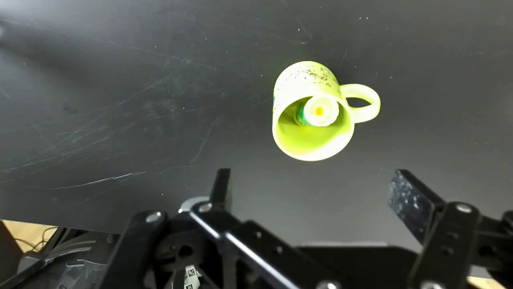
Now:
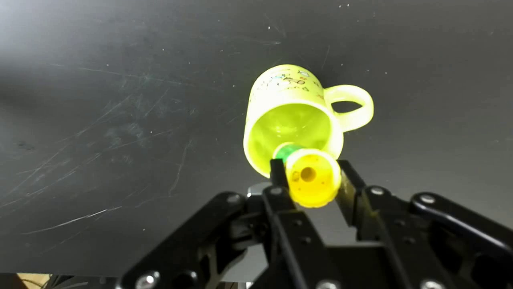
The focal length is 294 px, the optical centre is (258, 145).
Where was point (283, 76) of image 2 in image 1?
[308, 71]
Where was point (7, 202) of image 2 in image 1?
[42, 159]
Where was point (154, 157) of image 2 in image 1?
[182, 131]
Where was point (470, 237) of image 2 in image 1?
on the gripper
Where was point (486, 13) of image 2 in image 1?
[479, 36]
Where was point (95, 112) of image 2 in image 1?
[137, 87]
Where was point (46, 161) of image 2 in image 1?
[85, 125]
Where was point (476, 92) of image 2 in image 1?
[463, 101]
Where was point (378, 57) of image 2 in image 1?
[387, 63]
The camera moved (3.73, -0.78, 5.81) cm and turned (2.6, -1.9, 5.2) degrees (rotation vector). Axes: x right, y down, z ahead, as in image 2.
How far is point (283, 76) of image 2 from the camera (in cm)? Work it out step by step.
Match in image 1: (308, 71)
Lens distortion: small
Corrected for the turn = (308, 71) rotated by (-2.6, 1.9, -5.2) degrees = (311, 80)
Disparity in x = 311 − 283 = 28 px
Pixels from centre = 311 − 258 = 53 px
Depth = (focal length × move right − pixels from centre × move ahead) / disparity = (294 × 3.73 − 53 × 5.81) / 28 = (1096.62 − 307.93) / 28 = 788.69 / 28 = 28.2 cm
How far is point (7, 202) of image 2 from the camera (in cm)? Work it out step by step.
Match in image 1: (42, 159)
Lens distortion: small
Corrected for the turn = (42, 159) rotated by (-2.6, 1.9, -5.2) degrees = (58, 191)
Disparity in x = 58 − 7 = 51 px
Pixels from centre = 58 − 258 = -200 px
Depth = (focal length × move right − pixels from centre × move ahead) / disparity = (294 × 3.73 − (-200) × 5.81) / 51 = (1096.62 − (-1162)) / 51 = 2258.62 / 51 = 44.3 cm
